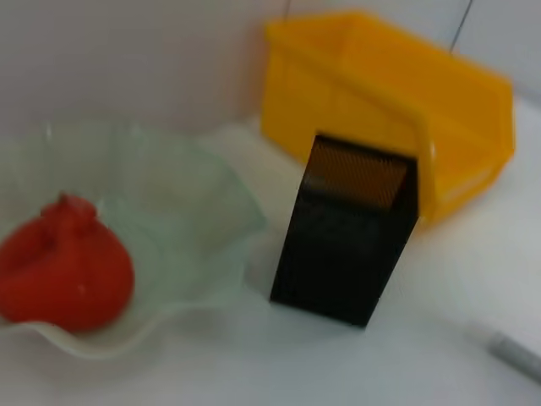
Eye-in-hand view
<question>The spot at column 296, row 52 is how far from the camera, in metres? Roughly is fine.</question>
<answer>Approx. 0.47 m.</answer>
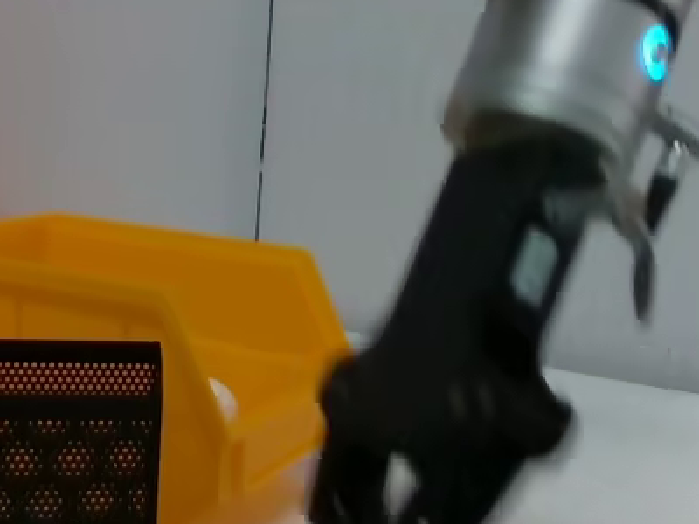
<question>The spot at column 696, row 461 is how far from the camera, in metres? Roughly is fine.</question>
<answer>Approx. 0.67 m.</answer>
